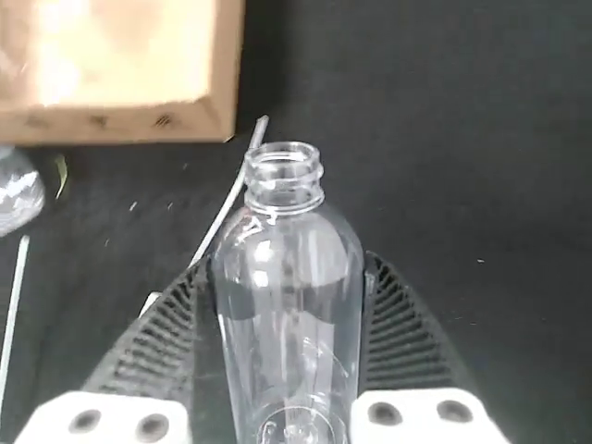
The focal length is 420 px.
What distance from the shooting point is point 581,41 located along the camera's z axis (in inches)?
8.53

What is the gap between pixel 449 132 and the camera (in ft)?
0.703

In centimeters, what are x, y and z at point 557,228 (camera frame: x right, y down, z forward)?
(12.7, 0.6, 20.2)

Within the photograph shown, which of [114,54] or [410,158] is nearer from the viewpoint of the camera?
[410,158]

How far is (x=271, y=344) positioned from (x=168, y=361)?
0.106 ft

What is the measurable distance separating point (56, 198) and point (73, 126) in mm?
44

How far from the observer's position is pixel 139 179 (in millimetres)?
226

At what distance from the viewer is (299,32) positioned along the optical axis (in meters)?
0.232

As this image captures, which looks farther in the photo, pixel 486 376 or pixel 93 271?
pixel 93 271

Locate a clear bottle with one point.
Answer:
(288, 213)

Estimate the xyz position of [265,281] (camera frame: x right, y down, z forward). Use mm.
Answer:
(-7, 18, 112)

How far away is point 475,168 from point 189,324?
0.166 metres

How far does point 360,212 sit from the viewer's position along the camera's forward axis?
0.211 meters

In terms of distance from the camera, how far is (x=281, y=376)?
119 millimetres

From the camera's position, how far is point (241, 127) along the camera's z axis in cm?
22.5

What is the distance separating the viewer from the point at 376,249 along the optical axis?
207mm
